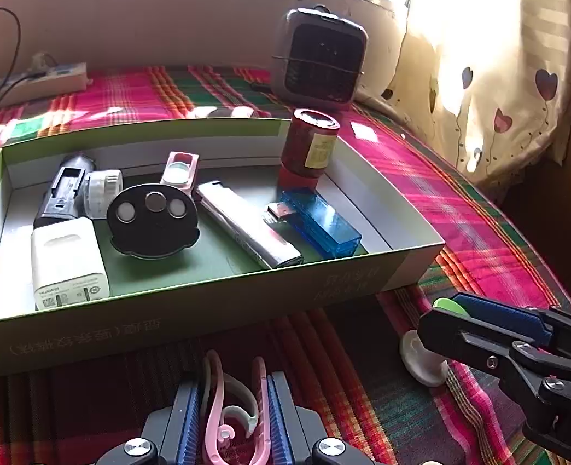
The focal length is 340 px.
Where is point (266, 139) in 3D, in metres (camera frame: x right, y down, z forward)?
(-0.013, -0.073, 0.259)

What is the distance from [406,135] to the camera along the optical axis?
483mm

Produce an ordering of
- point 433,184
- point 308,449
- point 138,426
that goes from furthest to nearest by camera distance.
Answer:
1. point 433,184
2. point 138,426
3. point 308,449

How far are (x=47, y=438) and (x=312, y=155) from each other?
0.207 meters

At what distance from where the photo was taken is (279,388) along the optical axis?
0.332 feet

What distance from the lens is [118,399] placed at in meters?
0.103

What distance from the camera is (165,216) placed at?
162 mm

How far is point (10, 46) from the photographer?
340mm

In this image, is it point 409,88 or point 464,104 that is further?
point 409,88

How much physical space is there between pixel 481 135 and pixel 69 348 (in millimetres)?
682

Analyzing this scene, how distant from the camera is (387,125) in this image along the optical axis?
49.0 cm

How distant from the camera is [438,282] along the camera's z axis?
0.702 ft

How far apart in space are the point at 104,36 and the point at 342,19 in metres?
0.353

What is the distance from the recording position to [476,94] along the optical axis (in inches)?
21.16

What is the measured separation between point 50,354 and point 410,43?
0.710 meters

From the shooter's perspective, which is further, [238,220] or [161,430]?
[238,220]

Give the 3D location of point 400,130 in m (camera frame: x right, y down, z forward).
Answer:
(0.182, -0.163, 0.491)
